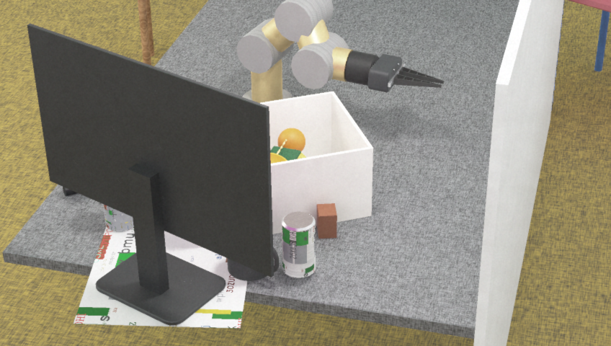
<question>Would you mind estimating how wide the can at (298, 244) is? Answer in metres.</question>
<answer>about 0.06 meters</answer>
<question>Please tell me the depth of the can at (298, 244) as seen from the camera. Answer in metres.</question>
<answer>about 2.34 meters</answer>
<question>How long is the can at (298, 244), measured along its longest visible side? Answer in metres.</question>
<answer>about 0.13 meters</answer>
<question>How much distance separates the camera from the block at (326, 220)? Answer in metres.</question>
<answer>about 2.48 meters</answer>
